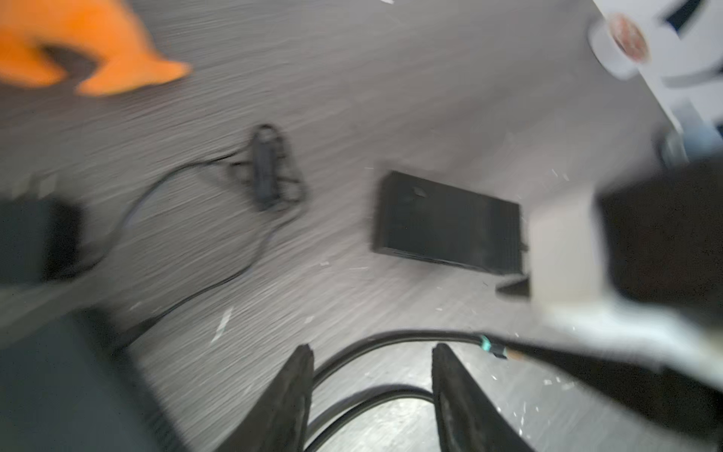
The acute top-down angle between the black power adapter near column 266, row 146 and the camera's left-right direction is 79°.
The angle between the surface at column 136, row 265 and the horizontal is 0°.
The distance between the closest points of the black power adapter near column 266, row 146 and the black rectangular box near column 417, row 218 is 8.0 cm.
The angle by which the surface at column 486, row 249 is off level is 1°.
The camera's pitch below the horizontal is 72°.
